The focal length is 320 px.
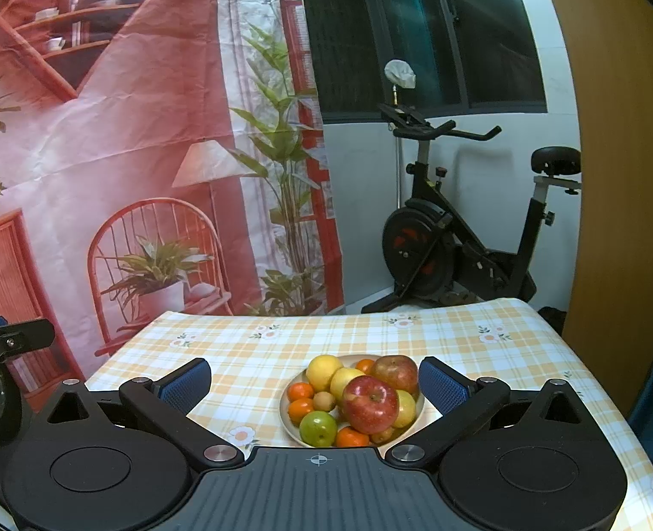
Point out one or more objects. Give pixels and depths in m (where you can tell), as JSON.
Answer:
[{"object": "dark window", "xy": [437, 50]}, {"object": "checked yellow tablecloth", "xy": [373, 332], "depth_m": 0.586}, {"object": "printed backdrop", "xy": [116, 157], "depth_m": 0.655}, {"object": "pale bowl", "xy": [285, 419], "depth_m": 0.369}, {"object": "yellow-green fruit", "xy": [405, 409], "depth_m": 0.335}, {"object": "red apple", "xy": [369, 404], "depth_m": 0.305}]

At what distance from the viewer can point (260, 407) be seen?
42.2cm

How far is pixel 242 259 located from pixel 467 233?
2.951 feet

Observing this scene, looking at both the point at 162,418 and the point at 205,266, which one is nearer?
the point at 162,418

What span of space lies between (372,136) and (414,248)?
670 millimetres

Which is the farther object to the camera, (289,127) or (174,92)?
(289,127)

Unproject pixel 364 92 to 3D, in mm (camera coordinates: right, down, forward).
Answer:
(238, -1051, 1722)

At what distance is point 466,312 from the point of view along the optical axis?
1.974 ft

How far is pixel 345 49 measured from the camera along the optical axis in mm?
1595

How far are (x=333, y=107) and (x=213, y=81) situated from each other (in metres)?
0.959

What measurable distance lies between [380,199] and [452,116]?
61.7cm

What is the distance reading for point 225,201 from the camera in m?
0.912

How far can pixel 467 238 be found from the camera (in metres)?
1.247

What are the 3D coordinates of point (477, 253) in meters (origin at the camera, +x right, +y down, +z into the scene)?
(0.538, -0.049, 1.045)

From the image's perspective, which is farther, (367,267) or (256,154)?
(367,267)

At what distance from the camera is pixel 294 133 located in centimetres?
104.6

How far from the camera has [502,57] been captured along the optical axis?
111.2 cm

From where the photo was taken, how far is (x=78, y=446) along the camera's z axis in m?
0.043
